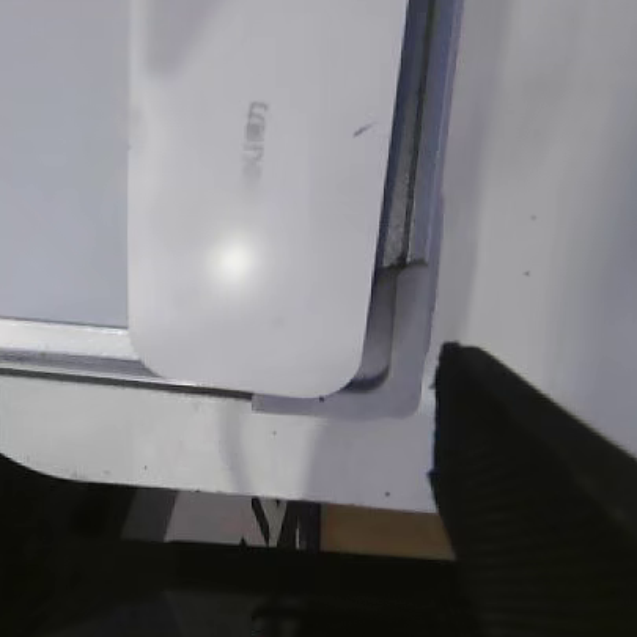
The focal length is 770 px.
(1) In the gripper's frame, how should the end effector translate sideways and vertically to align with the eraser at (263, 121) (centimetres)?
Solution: 1.3 centimetres right / 2.5 centimetres up
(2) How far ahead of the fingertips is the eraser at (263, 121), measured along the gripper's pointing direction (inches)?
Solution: approx. 2.7 inches
